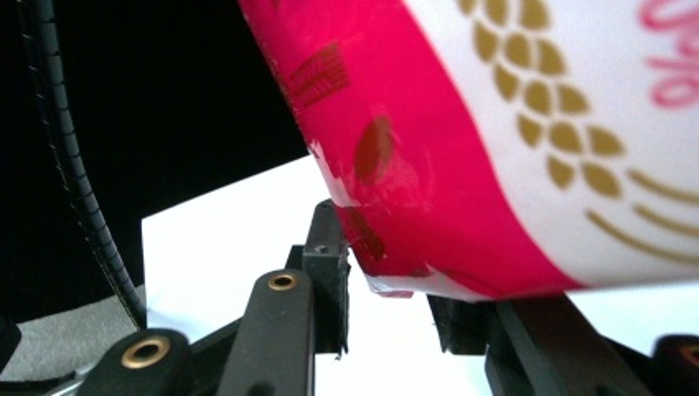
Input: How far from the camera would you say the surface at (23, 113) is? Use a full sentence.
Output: In this image, the depth of the surface at (23, 113) is roughly 62.7 cm.
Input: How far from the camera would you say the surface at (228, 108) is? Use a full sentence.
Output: In this image, the depth of the surface at (228, 108) is roughly 77.5 cm.
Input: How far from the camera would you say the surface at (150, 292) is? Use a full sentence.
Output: In this image, the depth of the surface at (150, 292) is roughly 26.7 cm.
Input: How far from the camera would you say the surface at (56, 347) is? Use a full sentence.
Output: In this image, the depth of the surface at (56, 347) is roughly 112.8 cm.
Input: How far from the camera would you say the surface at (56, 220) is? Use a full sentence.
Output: In this image, the depth of the surface at (56, 220) is roughly 78.0 cm.
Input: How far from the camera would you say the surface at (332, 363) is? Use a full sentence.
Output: In this image, the depth of the surface at (332, 363) is roughly 19.5 cm.
